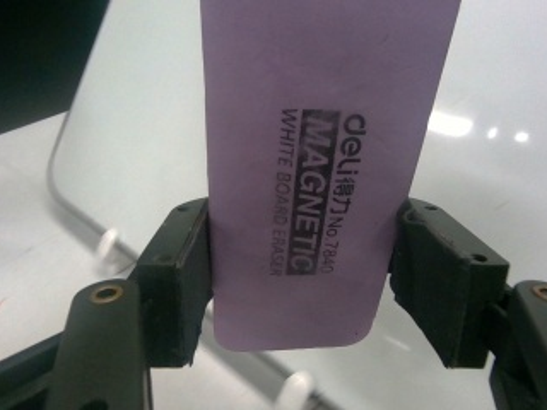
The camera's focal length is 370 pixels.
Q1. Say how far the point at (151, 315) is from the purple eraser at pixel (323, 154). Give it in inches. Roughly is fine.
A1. About 2 in

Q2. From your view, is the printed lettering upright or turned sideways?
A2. Turned sideways

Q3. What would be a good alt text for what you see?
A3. A purple Deli magnetic whiteboard eraser held between two black gripper jaws in front of a glossy white surface.

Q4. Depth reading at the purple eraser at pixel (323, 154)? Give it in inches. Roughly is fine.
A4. About 3 in

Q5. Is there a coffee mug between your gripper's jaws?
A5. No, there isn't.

